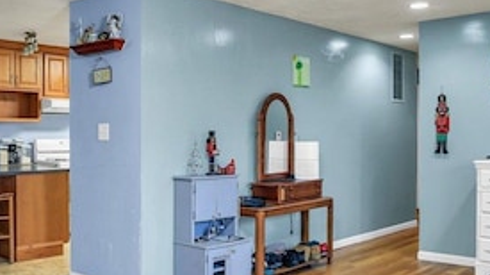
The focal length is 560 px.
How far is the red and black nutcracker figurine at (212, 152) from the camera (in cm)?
467.2
